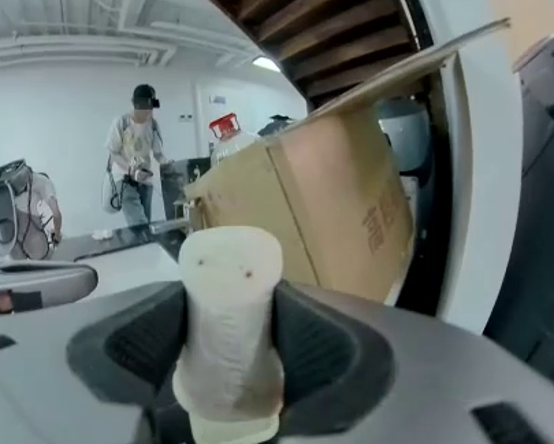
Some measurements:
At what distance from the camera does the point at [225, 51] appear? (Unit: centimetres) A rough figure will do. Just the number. 215
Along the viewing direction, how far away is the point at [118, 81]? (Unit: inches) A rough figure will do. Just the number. 65
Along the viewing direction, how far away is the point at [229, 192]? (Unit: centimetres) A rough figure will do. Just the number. 41
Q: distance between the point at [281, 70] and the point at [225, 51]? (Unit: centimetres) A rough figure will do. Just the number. 109
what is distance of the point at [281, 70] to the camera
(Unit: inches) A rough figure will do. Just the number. 71
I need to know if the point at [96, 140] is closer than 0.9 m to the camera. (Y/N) N.
